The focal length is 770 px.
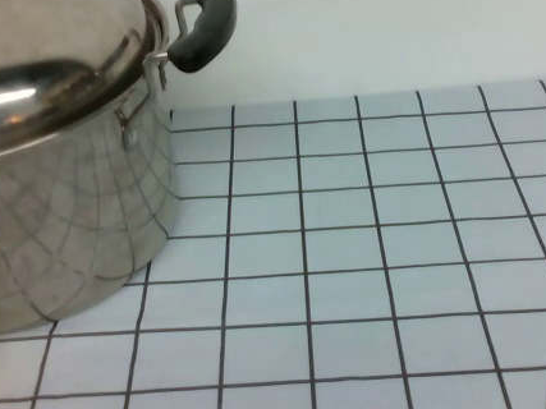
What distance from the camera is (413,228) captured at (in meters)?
0.49

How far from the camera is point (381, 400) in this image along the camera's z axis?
0.39m

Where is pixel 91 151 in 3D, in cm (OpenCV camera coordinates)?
(-9.2, -2.7, 39.7)

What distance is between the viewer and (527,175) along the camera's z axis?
52.3 centimetres

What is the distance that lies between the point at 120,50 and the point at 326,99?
25.5 centimetres

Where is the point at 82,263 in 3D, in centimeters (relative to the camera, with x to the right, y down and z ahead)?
(-10.5, 3.3, 43.3)

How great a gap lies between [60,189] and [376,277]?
18.6 cm

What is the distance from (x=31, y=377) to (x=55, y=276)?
0.178ft

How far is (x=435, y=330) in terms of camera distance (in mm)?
423

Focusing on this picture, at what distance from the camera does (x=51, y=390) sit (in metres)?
0.41

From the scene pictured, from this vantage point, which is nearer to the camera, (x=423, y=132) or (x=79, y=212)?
(x=79, y=212)

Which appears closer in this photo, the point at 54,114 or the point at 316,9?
the point at 54,114

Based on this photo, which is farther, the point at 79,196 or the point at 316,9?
the point at 316,9

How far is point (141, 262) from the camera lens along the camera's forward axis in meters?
0.47

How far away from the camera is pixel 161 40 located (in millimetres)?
427

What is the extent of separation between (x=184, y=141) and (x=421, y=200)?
0.18 metres

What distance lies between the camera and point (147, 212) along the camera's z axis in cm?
45.9

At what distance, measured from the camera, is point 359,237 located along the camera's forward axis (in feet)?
1.60

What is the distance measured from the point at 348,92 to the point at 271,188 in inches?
5.37

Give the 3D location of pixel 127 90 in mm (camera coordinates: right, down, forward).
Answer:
(-74, -58, 396)

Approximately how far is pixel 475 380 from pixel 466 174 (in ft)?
0.59
